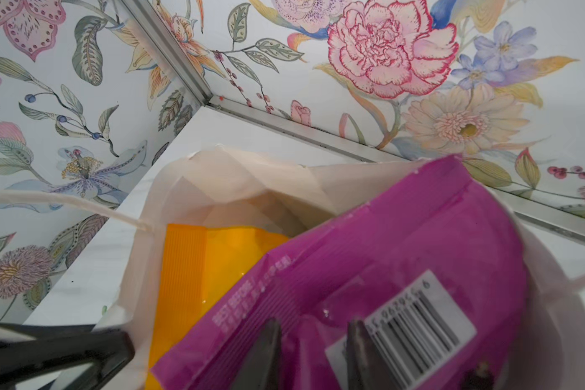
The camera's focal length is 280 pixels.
Q1. Give the distance from the end effector fingertips to the purple packet. (in m) A rough figure will do. Leave out the unit.
A1. 0.06

